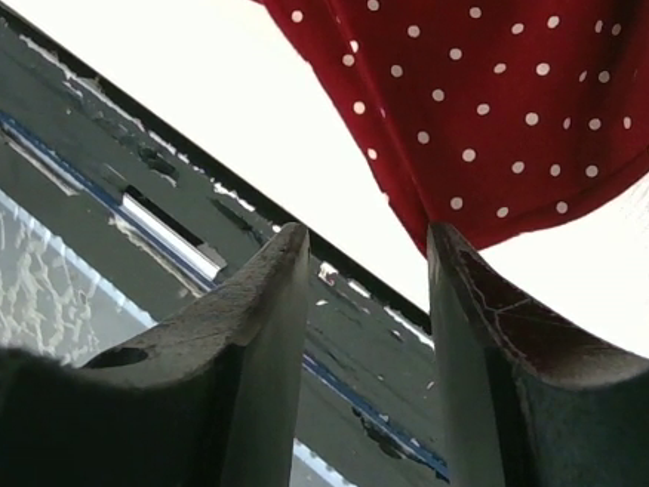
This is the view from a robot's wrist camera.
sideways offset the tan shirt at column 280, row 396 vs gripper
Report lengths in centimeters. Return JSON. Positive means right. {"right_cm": null}
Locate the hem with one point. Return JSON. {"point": [581, 206]}
